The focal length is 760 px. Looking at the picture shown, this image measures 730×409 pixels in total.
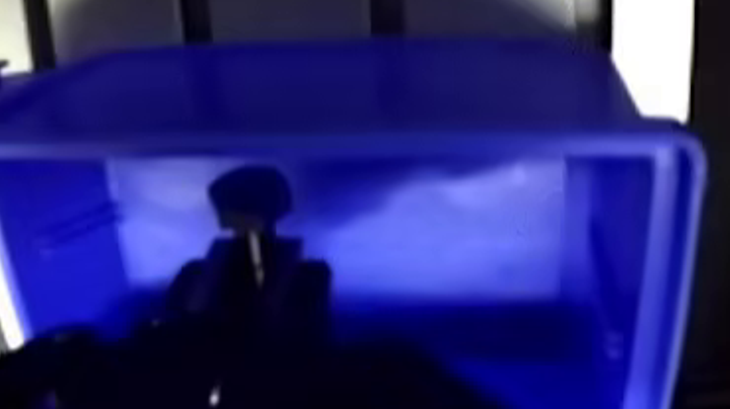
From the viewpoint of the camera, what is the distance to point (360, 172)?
0.650 ft

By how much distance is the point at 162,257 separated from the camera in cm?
22.0

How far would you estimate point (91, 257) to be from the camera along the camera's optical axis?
212mm

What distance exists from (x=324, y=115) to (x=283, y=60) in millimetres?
50

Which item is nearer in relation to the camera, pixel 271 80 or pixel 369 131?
pixel 369 131

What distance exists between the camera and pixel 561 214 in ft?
0.634

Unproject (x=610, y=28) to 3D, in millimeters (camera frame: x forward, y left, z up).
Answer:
(174, -60, 43)

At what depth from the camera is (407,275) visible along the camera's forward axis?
20.8 centimetres

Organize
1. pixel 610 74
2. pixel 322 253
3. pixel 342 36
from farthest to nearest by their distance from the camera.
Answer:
1. pixel 322 253
2. pixel 342 36
3. pixel 610 74

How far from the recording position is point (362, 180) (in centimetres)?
19.9

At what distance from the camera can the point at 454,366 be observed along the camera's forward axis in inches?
8.40

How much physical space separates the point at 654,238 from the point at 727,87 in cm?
103.4

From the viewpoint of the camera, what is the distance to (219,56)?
17.8cm

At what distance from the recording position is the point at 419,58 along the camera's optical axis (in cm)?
16.0

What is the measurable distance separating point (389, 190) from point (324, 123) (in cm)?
8.1

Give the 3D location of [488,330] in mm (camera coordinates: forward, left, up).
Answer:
(211, -35, -36)

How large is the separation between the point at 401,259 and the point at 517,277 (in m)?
0.032

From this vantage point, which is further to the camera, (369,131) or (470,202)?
(470,202)

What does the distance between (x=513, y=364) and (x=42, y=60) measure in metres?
0.164

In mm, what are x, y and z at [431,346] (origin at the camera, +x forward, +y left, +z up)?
(216, -19, -41)

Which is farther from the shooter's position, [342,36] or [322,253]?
[322,253]

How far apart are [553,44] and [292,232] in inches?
3.40

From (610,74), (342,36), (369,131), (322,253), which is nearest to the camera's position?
(369,131)
